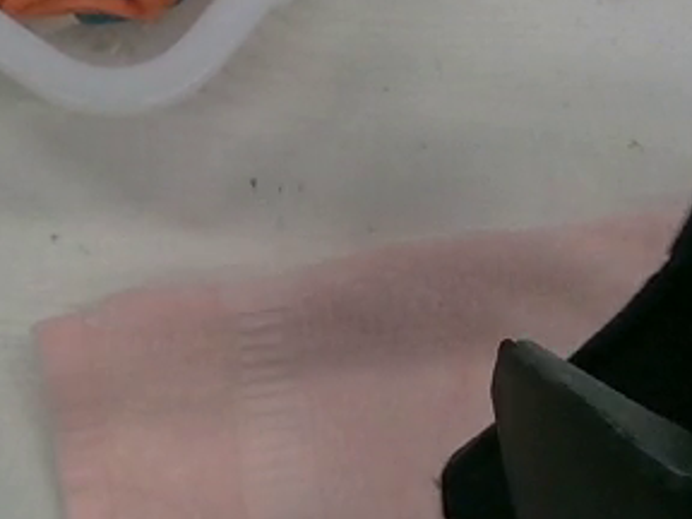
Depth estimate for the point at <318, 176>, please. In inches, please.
14

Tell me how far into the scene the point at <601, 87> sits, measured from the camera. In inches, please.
16

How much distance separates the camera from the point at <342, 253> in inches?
14

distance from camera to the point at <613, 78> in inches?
16

